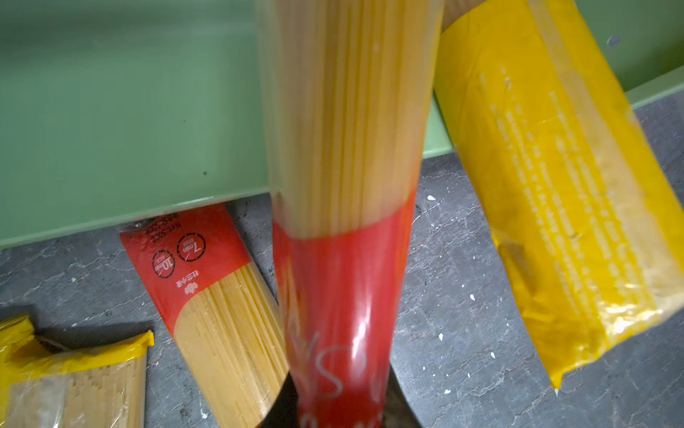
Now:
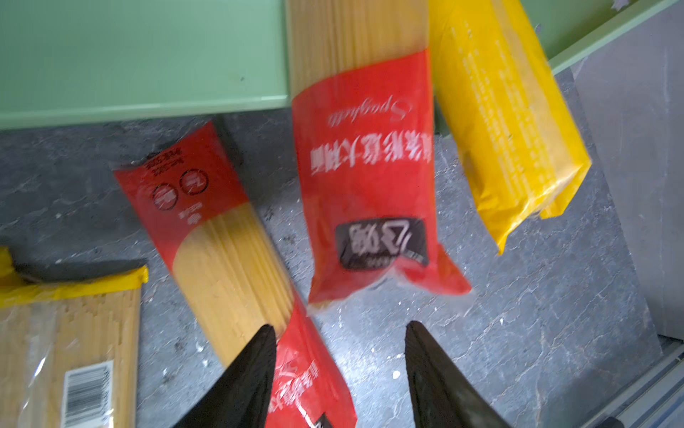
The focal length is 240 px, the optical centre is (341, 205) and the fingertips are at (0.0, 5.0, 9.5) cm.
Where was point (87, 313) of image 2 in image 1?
[93, 386]
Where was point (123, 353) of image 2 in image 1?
[127, 425]
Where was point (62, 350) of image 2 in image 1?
[70, 425]
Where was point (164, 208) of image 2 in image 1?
[163, 275]
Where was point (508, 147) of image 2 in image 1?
[572, 252]
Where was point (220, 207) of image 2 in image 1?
[217, 273]
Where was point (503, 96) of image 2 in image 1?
[562, 176]
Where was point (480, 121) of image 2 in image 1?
[525, 209]
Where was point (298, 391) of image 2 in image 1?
out of view
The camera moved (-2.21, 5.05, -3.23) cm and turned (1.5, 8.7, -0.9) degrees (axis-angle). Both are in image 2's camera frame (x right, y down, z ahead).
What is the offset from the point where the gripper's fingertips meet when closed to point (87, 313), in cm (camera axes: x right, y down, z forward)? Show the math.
In image 1: (93, 386)
Lens distortion: small
Without the rotation = (93, 386) rotated by (-1.5, -8.7, 0.9) degrees = (-9, 430)
Parallax in y = 430 − 313 = 117 px
Pixels from centre = 430 − 205 = 225 px
Depth = (focal length × move down − pixels from centre × move ahead) / parallax = (240 × 5.05 − 225 × (-3.23)) / 117 = (1212 − (-726.75)) / 117 = 1938.75 / 117 = 16.6 cm
Right of the camera ≈ -17.6 cm
Down from the camera ≈ 7.0 cm
From the fingertips = (right, down, depth) − fingertips = (-17.6, 7.0, 16.6) − (0.0, 5.0, 9.5) = (-17.6, 2.0, 7.1) cm
Would the fingertips close on that exact spot? no
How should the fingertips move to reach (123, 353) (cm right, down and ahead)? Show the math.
In image 1: (127, 425)
Lens distortion: small
Without the rotation = (127, 425) rotated by (-1.5, -8.7, 0.9) degrees = (38, 473)
Parallax in y = 473 − 353 = 120 px
Pixels from centre = 473 − 205 = 268 px
Depth = (focal length × move down − pixels from centre × move ahead) / parallax = (240 × 5.05 − 268 × (-3.23)) / 120 = (1212 − (-865.64)) / 120 = 2077.64 / 120 = 17.3 cm
Right of the camera ≈ -15.8 cm
Down from the camera ≈ 10.0 cm
From the fingertips = (right, down, depth) − fingertips = (-15.8, 10.0, 17.3) − (0.0, 5.0, 9.5) = (-15.8, 5.0, 7.8) cm
Would the fingertips close on that exact spot? no
